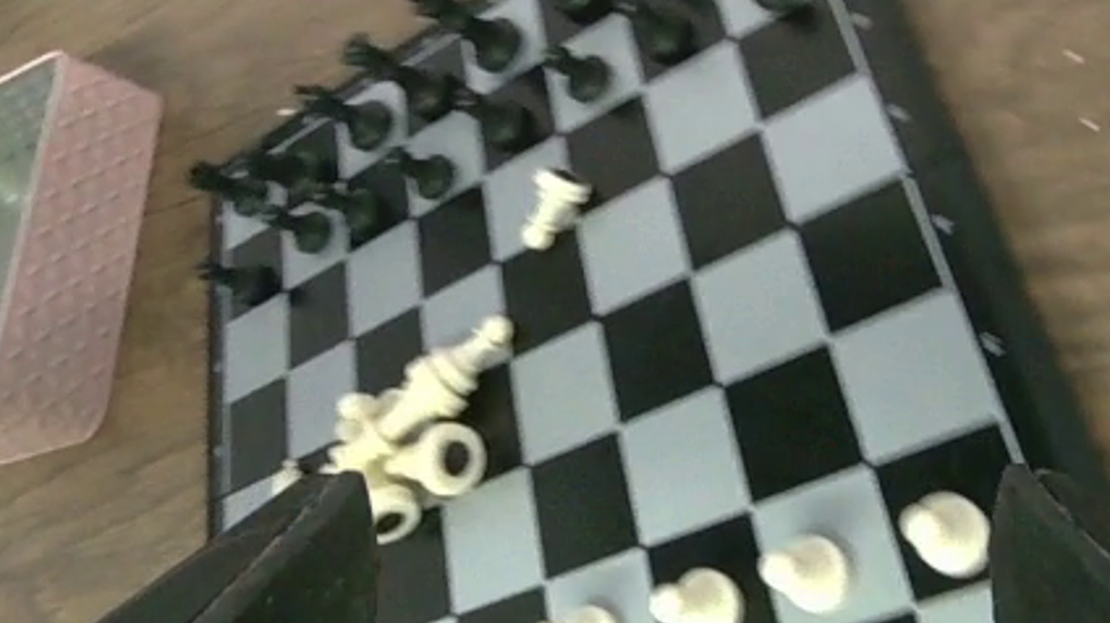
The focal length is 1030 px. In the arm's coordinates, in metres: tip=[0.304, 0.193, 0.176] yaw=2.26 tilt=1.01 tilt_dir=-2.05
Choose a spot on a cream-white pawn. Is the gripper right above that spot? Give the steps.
Cream-white pawn: pixel (946, 530)
Going straight down, the gripper lands at: (1080, 615)
Error right in the image: about -0.019 m
Error up in the image: about 0.016 m
Image right, in the arm's axes = (cos(yaw), sin(yaw)) = (cos(2.26), sin(2.26)) = (-0.636, 0.772)
Image up, in the arm's axes = (-sin(yaw), cos(yaw)) = (-0.772, -0.636)
Move = error right * image right + error up * image up = -0.019 * (-0.636, 0.772) + 0.016 * (-0.772, -0.636) = (0.000, -0.025) m
Goal = tip + move = (0.304, 0.193) + (0.000, -0.025) = (0.304, 0.168) m
Distance to move = sqrt(0.000^2 + (-0.025)^2) = 0.025 m
Lined up (within 0.02 m)? 0.025 >= 0.02, so no
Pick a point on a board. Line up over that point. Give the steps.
Board: pixel (778, 341)
Going straight down, the gripper lands at: (1080, 615)
Error right in the image: about -0.058 m
Error up in the image: about 0.065 m
Image right, in the arm's axes = (cos(yaw), sin(yaw)) = (cos(2.26), sin(2.26)) = (-0.636, 0.772)
Image up, in the arm's axes = (-sin(yaw), cos(yaw)) = (-0.772, -0.636)
Move = error right * image right + error up * image up = -0.058 * (-0.636, 0.772) + 0.065 * (-0.772, -0.636) = (-0.013, -0.086) m
Goal = tip + move = (0.304, 0.193) + (-0.013, -0.086) = (0.291, 0.107) m
Distance to move = sqrt((-0.013)^2 + (-0.086)^2) = 0.087 m
Lined up already (within 0.02 m)? 0.087 >= 0.02, so no
